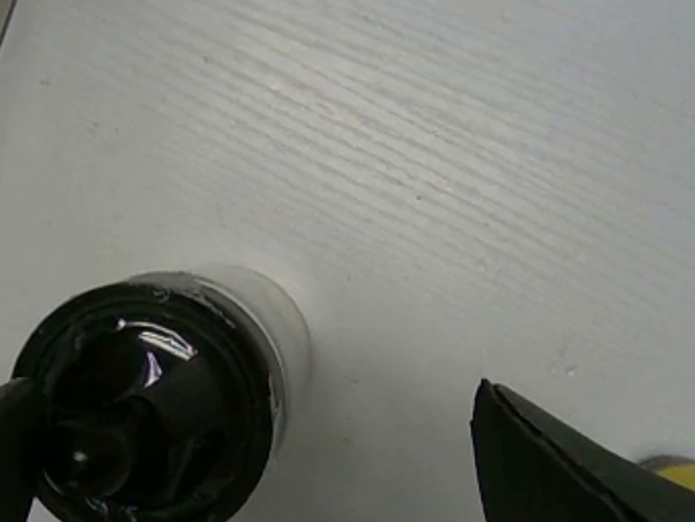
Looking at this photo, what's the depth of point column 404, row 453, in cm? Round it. It's roughly 28 centimeters from the lens.
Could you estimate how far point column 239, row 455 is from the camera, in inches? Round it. I'd say 7 inches.
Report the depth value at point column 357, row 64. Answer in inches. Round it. That's 11 inches.
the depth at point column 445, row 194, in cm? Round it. It's 28 centimeters away.
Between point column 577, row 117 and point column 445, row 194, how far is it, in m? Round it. Just about 0.05 meters.
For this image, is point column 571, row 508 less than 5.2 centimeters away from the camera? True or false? false
